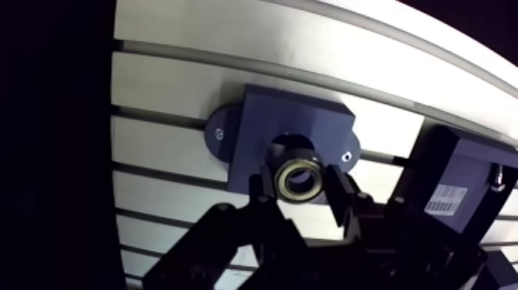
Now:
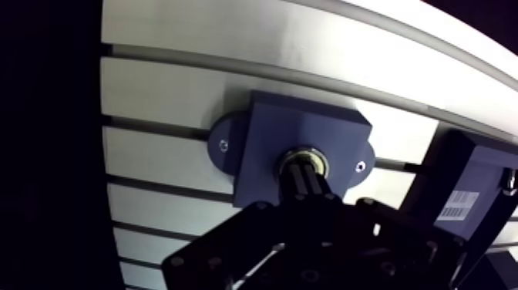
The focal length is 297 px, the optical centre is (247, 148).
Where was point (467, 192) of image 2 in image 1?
[455, 187]
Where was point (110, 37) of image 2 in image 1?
[122, 34]
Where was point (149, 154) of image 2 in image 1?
[153, 143]
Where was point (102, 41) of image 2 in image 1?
[115, 37]
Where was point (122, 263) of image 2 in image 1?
[122, 251]
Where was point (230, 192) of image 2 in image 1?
[225, 180]
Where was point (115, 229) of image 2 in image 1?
[118, 216]
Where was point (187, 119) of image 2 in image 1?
[189, 110]
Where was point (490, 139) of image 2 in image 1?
[476, 135]
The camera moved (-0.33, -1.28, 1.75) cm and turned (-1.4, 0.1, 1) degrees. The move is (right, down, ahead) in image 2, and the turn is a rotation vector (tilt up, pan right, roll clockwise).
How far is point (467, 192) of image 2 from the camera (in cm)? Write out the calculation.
In image 1: (455, 187)
Lens distortion: too large to triangulate
Depth ~ 22.5 cm
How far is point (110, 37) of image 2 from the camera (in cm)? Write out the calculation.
In image 1: (122, 34)
Lens distortion: too large to triangulate
Depth ~ 16.2 cm
